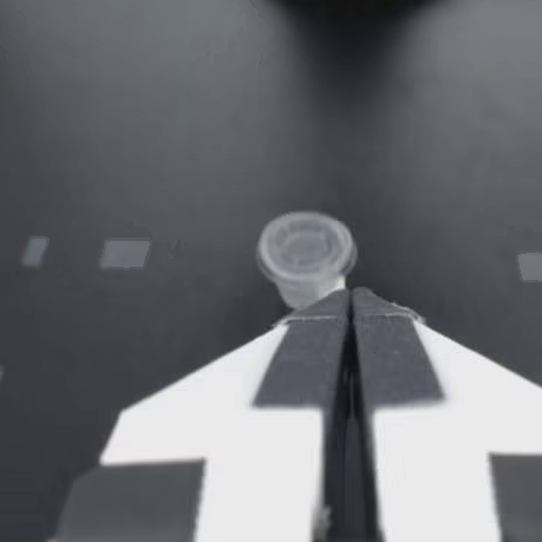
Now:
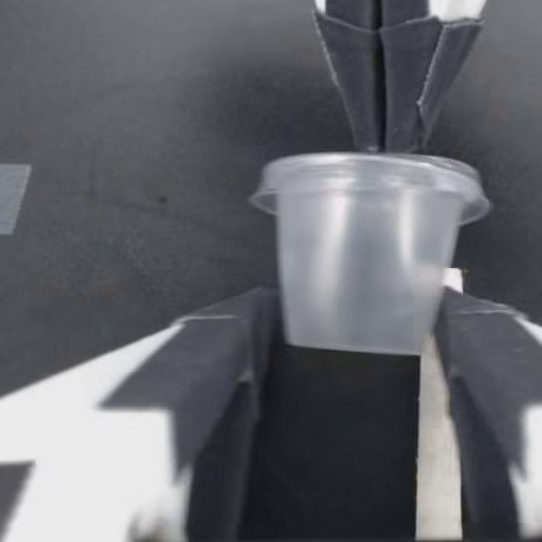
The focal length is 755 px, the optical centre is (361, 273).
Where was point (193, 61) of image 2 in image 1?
[222, 198]
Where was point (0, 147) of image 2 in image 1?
[135, 233]
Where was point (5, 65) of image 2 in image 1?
[135, 201]
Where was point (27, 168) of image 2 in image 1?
[148, 242]
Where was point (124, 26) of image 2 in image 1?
[190, 184]
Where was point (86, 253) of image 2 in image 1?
[177, 273]
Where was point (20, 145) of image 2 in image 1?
[144, 233]
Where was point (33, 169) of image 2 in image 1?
[151, 243]
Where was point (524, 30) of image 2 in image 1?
[375, 182]
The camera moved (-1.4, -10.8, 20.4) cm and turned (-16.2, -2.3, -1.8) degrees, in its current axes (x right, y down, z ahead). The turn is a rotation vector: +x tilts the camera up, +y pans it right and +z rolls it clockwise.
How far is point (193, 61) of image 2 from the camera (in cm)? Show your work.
In image 1: (222, 198)
Lens distortion: small
With the camera's turn undone = (222, 198) rotated by (16.2, 2.3, 1.8) degrees = (250, -33)
Disparity in y = -33 - 61 = -94 px
Pixels from centre = -33 - 273 = -306 px
Depth = (focal length * move down - pixels from centre * move ahead) / disparity = (755 * (-10.8) - (-306) * 20.4) / (-94) = (-8154 - (-6242.4)) / (-94) = -1911.6 / (-94) = 20.3 cm
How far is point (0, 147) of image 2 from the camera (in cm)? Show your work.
In image 1: (135, 233)
Lens distortion: small
With the camera's turn undone = (135, 233) rotated by (16.2, 2.3, 1.8) degrees = (161, 4)
Disparity in x = 161 - 0 = 161 px
Pixels from centre = 161 - 361 = -200 px
Depth = (focal length * move right - pixels from centre * move ahead) / disparity = (755 * (-1.4) - (-200) * 20.4) / 161 = (-1057 - (-4080)) / 161 = 3023 / 161 = 18.8 cm
